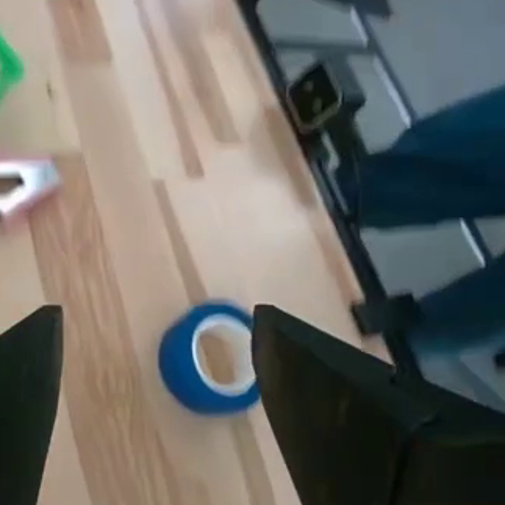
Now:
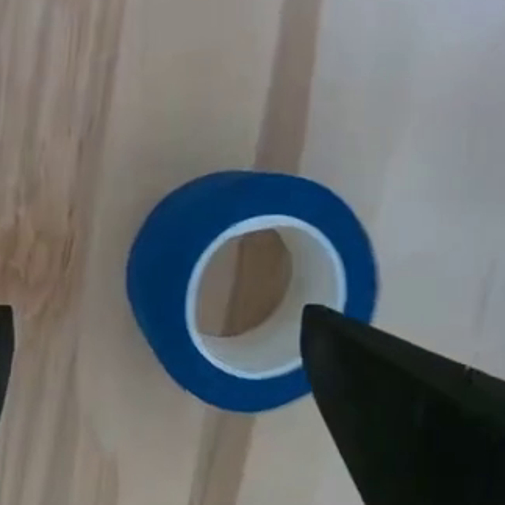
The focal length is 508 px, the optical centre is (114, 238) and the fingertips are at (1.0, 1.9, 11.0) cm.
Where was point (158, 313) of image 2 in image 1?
[186, 379]
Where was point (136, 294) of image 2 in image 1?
[169, 379]
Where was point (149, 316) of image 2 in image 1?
[180, 387]
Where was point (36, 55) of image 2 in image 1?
[87, 298]
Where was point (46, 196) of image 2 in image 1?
[113, 355]
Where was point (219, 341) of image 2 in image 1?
[217, 384]
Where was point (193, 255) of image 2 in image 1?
[189, 344]
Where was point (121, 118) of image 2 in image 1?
[130, 311]
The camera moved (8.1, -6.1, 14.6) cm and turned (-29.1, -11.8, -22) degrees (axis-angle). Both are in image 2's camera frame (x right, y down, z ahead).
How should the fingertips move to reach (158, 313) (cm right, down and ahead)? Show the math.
Match in image 1: (186, 379)
Lens distortion: small
Corrected for the turn = (186, 379) rotated by (29.1, 11.8, 22) degrees = (284, 160)
Disparity in y = 160 − 313 = -153 px
Pixels from centre = 160 − 238 = -78 px
Depth = (focal length × move down − pixels from centre × move ahead) / disparity = (508 × (-6.1) − (-78) × 14.6) / (-153) = (-3098.8 − (-1138.8)) / (-153) = -1960 / (-153) = 12.8 cm
Right of the camera = (x − centre x) × depth / focal length = (158 − 114) × 12.8 / 508 = 1.1 cm
Down from the camera = (y − centre y) × depth / focal length = (313 − 238) × 12.8 / 508 = 1.9 cm
From the fingertips = (right, down, depth) − fingertips = (1.1, 1.9, 12.8) − (1.0, 1.9, 11.0) = (0.1, 0.0, 1.8) cm
Between the fingers? no
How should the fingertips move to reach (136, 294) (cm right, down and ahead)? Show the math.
Match in image 1: (169, 379)
Lens distortion: small
Corrected for the turn = (169, 379) rotated by (29.1, 11.8, 22) degrees = (268, 153)
Disparity in y = 153 − 294 = -141 px
Pixels from centre = 153 − 238 = -85 px
Depth = (focal length × move down − pixels from centre × move ahead) / disparity = (508 × (-6.1) − (-85) × 14.6) / (-141) = (-3098.8 − (-1241)) / (-141) = -1857.8 / (-141) = 13.2 cm
Right of the camera = (x − centre x) × depth / focal length = (136 − 114) × 13.2 / 508 = 0.6 cm
Down from the camera = (y − centre y) × depth / focal length = (294 − 238) × 13.2 / 508 = 1.5 cm
From the fingertips = (right, down, depth) − fingertips = (0.6, 1.5, 13.2) − (1.0, 1.9, 11.0) = (-0.4, -0.4, 2.2) cm
Between the fingers? no
